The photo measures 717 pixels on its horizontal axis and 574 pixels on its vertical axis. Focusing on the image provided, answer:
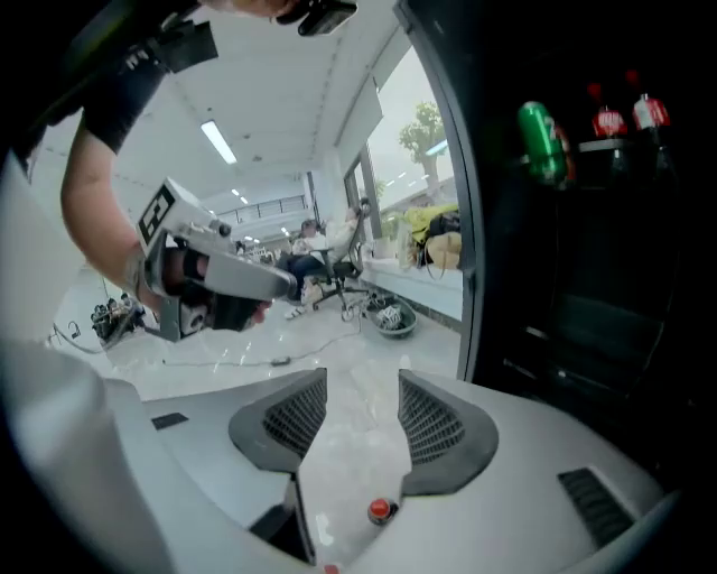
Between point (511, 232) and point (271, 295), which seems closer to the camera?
point (271, 295)

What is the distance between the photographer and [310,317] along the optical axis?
63.44 inches

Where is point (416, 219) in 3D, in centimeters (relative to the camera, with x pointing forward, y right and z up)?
(111.9, 39.1, 47.9)

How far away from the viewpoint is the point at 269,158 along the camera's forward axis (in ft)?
9.049

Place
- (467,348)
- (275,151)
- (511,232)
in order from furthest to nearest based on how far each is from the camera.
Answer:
(275,151)
(467,348)
(511,232)

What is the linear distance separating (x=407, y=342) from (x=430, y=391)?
1000mm

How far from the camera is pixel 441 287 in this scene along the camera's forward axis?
1.003 meters

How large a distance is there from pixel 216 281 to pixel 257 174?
455.6 centimetres

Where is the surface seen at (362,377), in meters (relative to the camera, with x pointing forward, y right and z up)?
(0.798, 0.008, -0.457)

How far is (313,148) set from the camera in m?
2.903

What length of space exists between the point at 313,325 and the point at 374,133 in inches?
87.66

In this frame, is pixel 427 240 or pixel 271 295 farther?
pixel 427 240

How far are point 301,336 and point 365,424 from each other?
2.901 feet

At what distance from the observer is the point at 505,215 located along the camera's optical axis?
157 mm

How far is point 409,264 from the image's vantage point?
1.236 m

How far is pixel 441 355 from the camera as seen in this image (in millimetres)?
817

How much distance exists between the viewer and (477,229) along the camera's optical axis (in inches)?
6.90
